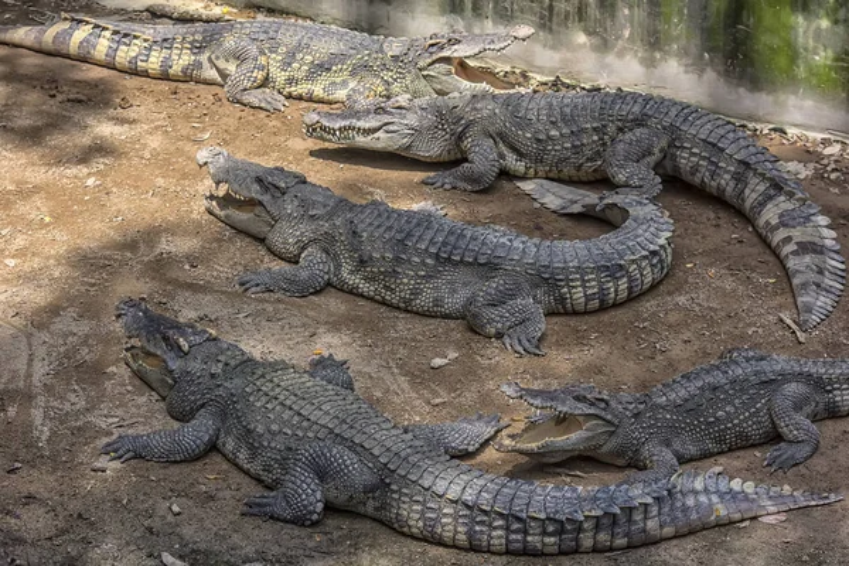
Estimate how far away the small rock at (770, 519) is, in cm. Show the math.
Edges: (758, 520), (787, 516)
True size: about 13.2 cm
Size in pixels = sqrt((787 - 758)^2 + (520 - 516)^2) = 29 px
Focal length: about 1190 px
Distance from the camera = focal length * true size / size in pixels = 1190 * 13.2 / 29 = 541.7 cm
